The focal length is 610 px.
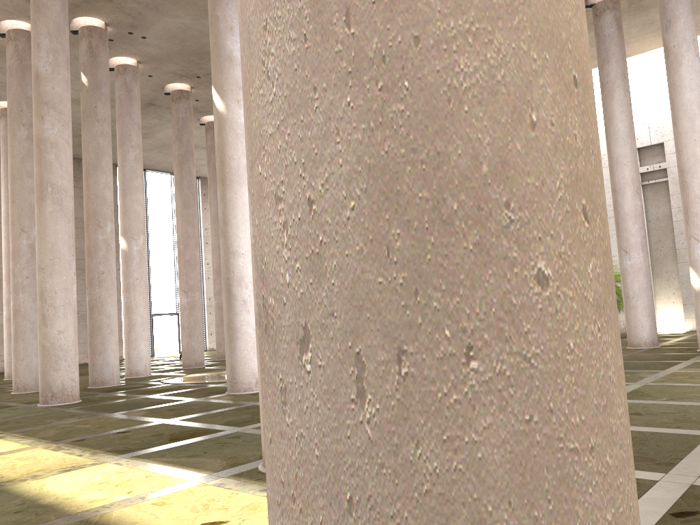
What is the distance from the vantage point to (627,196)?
57.3ft

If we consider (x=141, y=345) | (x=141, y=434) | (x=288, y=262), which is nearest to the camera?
(x=288, y=262)

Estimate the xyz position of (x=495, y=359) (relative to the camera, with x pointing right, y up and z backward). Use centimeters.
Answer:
(24, -16, -101)

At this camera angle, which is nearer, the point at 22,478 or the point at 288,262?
the point at 288,262

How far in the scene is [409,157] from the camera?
104 cm

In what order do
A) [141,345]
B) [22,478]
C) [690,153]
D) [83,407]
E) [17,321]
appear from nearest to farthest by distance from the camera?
1. [22,478]
2. [83,407]
3. [690,153]
4. [17,321]
5. [141,345]

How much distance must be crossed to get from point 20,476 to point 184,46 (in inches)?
636

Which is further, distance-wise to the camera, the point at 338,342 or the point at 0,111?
the point at 0,111

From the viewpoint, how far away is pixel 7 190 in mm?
22888

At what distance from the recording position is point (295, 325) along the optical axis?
114 cm

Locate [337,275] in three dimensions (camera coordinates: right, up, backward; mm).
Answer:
(-22, -22, -1079)

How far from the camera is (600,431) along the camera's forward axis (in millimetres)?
1081

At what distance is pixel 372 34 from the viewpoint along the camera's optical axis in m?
1.07

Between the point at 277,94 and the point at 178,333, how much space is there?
115ft

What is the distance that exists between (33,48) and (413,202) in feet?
50.5

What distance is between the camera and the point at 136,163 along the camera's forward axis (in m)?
19.9

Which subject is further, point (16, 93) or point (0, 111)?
point (0, 111)

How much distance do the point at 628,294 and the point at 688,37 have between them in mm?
6960

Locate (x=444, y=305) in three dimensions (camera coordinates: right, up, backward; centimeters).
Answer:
(16, -7, -102)

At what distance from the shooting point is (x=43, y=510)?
5173 mm

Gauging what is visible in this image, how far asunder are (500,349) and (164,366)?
2472cm

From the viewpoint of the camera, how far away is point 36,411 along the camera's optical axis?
1212 cm

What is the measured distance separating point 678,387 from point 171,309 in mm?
29207
